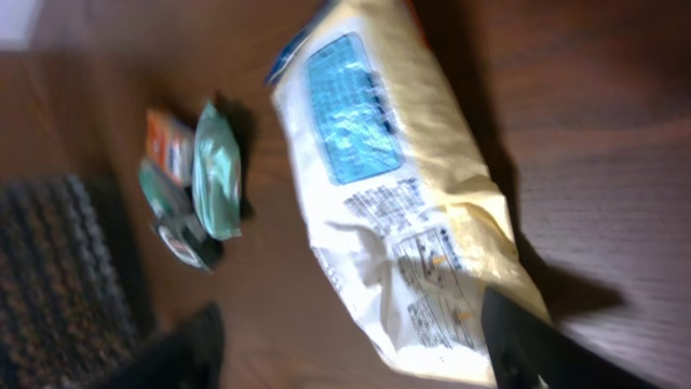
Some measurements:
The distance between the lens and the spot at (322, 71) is sixteen centimetres.
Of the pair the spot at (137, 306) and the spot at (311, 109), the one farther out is the spot at (137, 306).
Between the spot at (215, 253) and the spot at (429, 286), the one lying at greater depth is the spot at (215, 253).
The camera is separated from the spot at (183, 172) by thirty-five centimetres.
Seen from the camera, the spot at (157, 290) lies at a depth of sixty-one centimetres.
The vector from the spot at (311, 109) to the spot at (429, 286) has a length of ten centimetres.
